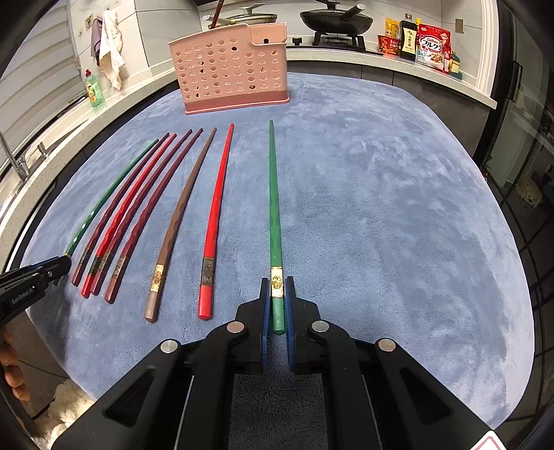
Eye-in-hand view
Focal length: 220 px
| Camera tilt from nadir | 38° |
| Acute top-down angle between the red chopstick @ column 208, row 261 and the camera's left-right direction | 90° |
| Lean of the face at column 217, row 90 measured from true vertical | 2° |
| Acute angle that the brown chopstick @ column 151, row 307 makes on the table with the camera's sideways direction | 81° |
